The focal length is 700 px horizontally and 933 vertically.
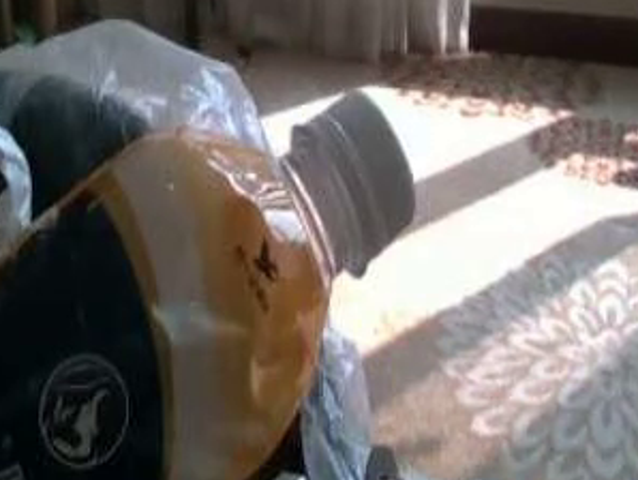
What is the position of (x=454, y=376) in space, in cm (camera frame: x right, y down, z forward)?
(17.0, 12.8, 88.5)

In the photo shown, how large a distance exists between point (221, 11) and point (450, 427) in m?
1.517

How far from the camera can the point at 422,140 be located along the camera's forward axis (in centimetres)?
147.0

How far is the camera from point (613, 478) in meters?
0.748

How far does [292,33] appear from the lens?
2.032 m

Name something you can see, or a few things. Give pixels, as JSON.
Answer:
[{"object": "amber label", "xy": [69, 378]}]

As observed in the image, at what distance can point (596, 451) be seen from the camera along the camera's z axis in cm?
78.1

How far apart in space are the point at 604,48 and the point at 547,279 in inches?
39.07

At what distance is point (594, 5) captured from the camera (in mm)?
1836

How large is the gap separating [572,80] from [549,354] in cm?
98.4

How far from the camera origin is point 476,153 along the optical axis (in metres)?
1.412

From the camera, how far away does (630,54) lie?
1832 millimetres

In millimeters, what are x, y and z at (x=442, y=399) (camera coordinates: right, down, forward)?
(149, 145, 852)

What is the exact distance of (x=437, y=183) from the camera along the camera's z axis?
131.0 cm
